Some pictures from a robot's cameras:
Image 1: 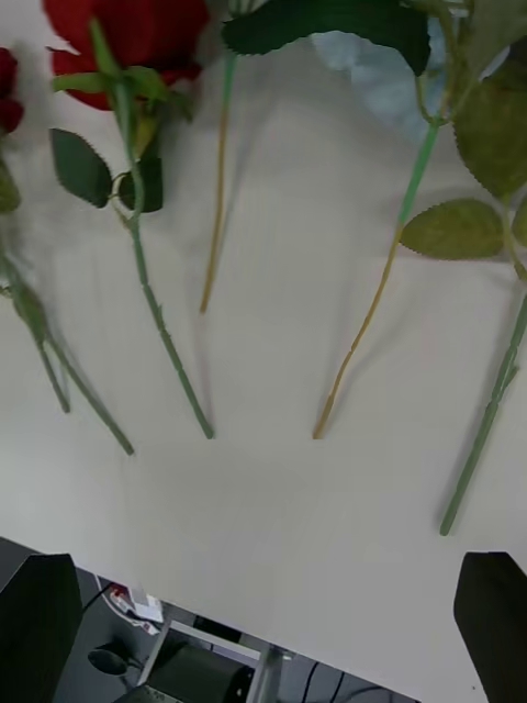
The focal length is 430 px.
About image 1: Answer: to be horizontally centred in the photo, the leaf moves left.
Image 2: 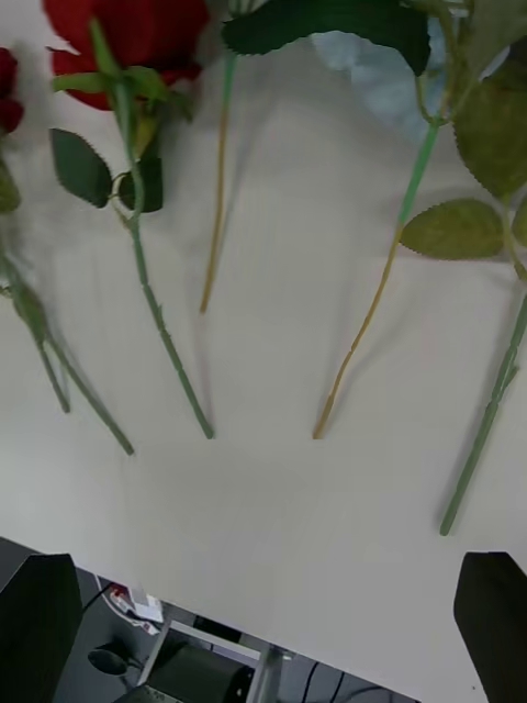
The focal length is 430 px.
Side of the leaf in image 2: right.
